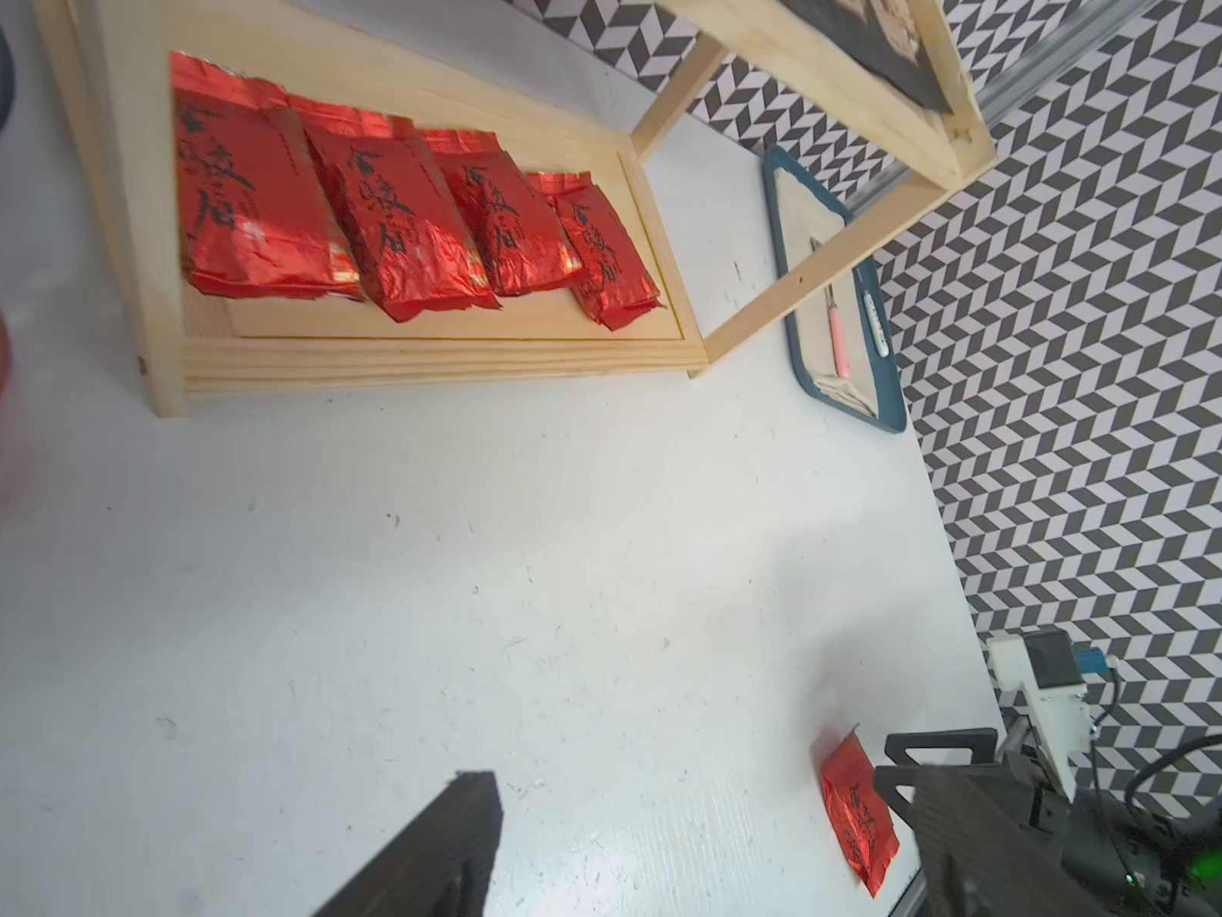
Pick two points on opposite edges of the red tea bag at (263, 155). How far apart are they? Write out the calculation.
Physical size ≈ 9.3 cm
Edge pixels: (260, 80), (271, 295)
Size in pixels = √((271 − 260)² + (295 − 80)²) = 215 px
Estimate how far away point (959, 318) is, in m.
0.717
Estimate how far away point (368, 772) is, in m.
0.214
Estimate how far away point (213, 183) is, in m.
0.188
